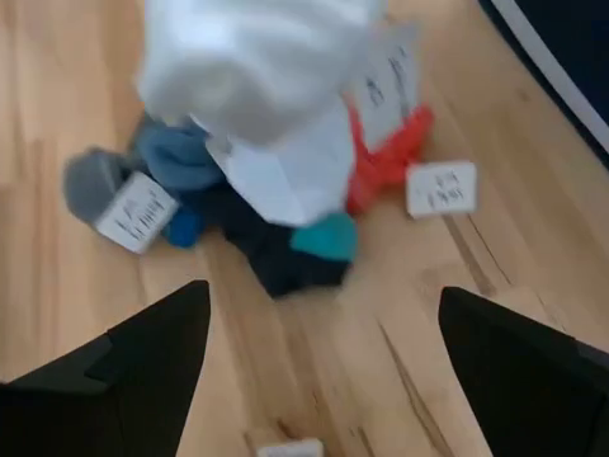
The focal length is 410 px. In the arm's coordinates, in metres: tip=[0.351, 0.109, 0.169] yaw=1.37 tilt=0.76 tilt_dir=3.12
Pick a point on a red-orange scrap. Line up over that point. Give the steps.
Red-orange scrap: pixel (387, 159)
Spot straight below the gripper: (352, 360)
Gap right in the picture: about 0.033 m
Gap up in the picture: about 0.131 m
Picture right, in the arm's axes = (cos(yaw), sin(yaw)) = (cos(1.37), sin(1.37)) = (0.199, 0.980)
Picture up, in the arm's axes = (-sin(yaw), cos(yaw)) = (-0.980, 0.199)
Move = gap right * picture right + gap up * picture up = 0.033 * (0.199, 0.980) + 0.131 * (-0.980, 0.199) = (-0.122, 0.058) m
Goal = tip + move = (0.351, 0.109) + (-0.122, 0.058) = (0.229, 0.167) m
Length of the move = sqrt((-0.122)^2 + 0.058^2) = 0.135 m
Lined up before the move (within 0.02 m)? 0.135 >= 0.02, so no
